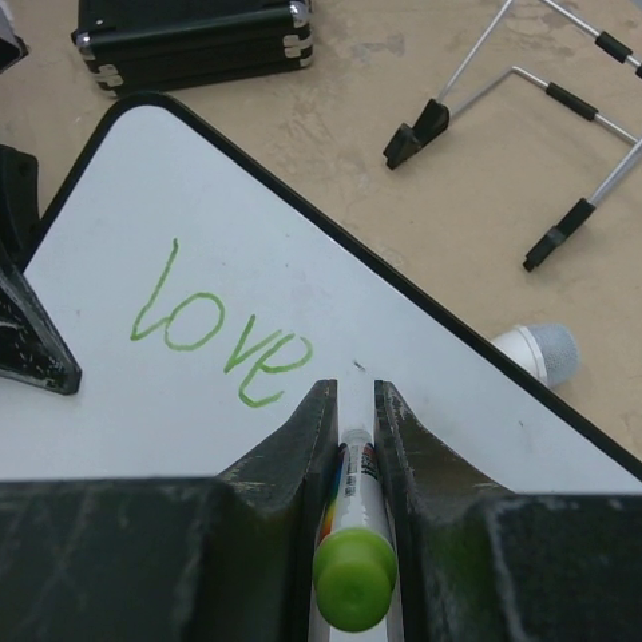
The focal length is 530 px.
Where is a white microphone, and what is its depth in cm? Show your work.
Position in the image: (543, 348)
Endpoints: (516, 326), (575, 371)
Size in the image = √((575 - 516)² + (371 - 326)²) = 74 px
Actual size ≈ 4.9 cm
Distance = focal length · actual size / size in the image = 530 · 4.9 / 74 = 35.1 cm
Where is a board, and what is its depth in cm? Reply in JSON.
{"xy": [201, 293], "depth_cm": 22.3}
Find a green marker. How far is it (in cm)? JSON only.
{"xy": [356, 558], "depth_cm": 7.4}
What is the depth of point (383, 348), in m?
0.211
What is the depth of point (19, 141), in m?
0.481
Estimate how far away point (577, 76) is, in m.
0.494
